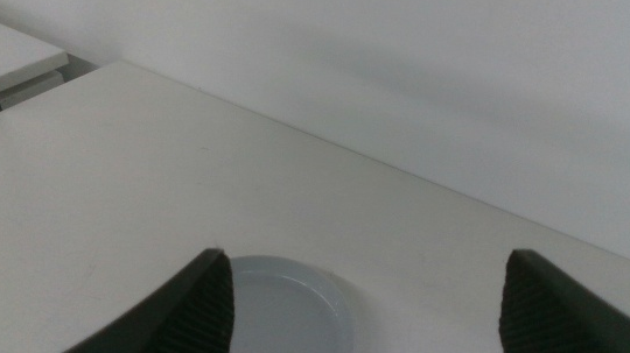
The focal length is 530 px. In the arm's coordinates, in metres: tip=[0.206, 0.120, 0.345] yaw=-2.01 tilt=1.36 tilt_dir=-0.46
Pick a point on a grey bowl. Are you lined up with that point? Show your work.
Grey bowl: at (280, 301)
Where the gripper would land, going straight down: below the picture
Error right in the picture ≈ -0.046 m
Error up in the picture ≈ 0.276 m
Picture right, in the arm's axes = (cos(yaw), sin(yaw)) = (cos(-2.01), sin(-2.01)) = (-0.425, -0.905)
Picture up, in the arm's axes = (-sin(yaw), cos(yaw)) = (0.905, -0.425)
Move = error right * picture right + error up * picture up = -0.046 * (-0.425, -0.905) + 0.276 * (0.905, -0.425) = (0.269, -0.076) m
New position = tip + move = (0.206, 0.120) + (0.269, -0.076) = (0.475, 0.044) m
Length of the move = sqrt(0.269^2 + (-0.076)^2) = 0.280 m
Lined up (within 0.02 m)? 0.280 >= 0.02, so no
